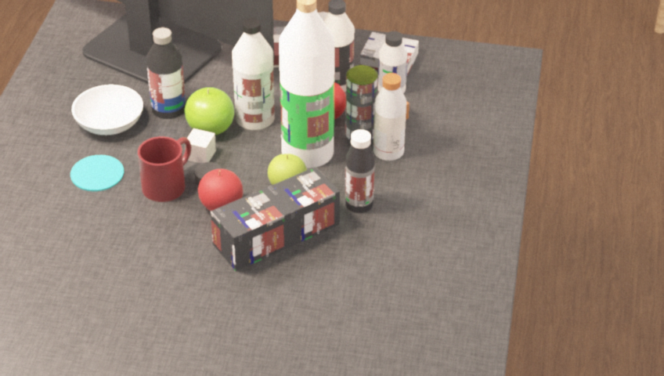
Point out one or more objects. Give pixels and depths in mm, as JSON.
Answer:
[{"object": "box", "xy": [275, 218], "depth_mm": 2178}, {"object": "cube", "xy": [201, 146], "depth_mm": 2359}]

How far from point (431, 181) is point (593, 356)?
3.346ft

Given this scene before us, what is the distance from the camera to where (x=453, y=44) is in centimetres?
264.2

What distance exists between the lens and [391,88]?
2303mm

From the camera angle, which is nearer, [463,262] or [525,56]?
[463,262]

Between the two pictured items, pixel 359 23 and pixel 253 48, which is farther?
pixel 359 23

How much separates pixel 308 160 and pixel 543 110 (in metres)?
1.620

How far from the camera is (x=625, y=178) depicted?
364.7 centimetres

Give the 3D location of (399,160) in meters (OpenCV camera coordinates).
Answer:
(0.115, -0.047, 2.393)

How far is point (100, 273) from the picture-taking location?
218.8 centimetres

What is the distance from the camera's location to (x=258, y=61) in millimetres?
2358

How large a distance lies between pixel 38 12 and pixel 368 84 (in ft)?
6.875

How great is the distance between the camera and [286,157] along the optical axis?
90.74 inches

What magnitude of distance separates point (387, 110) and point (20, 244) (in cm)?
63.0

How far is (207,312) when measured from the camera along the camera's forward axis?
212.8cm

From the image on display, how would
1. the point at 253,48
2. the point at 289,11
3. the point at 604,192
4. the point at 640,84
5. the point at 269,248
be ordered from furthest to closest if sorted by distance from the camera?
the point at 289,11 → the point at 640,84 → the point at 604,192 → the point at 253,48 → the point at 269,248

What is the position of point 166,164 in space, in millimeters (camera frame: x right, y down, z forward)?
(-266, -37, 2261)

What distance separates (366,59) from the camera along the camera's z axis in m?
2.571
